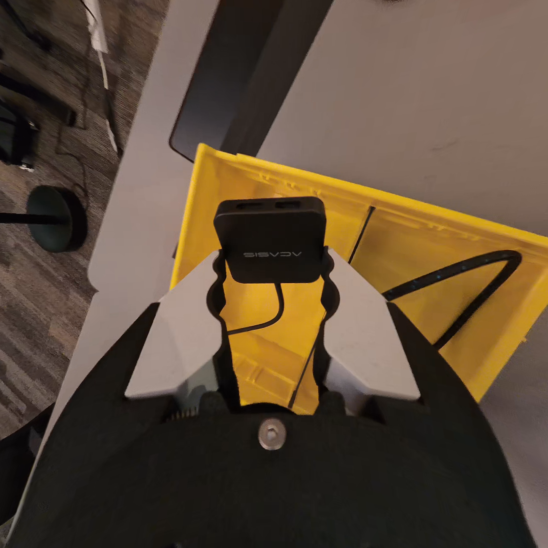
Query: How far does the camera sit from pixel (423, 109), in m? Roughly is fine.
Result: ~0.22 m.
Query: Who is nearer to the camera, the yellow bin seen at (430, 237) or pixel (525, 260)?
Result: Pixel (525, 260).
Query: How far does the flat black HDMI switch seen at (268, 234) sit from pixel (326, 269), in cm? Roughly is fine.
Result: ~4 cm.
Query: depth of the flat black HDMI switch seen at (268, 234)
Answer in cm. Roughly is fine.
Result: ~13 cm.
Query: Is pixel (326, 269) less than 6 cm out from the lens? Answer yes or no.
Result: No.
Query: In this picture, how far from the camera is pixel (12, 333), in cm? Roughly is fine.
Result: ~173 cm.
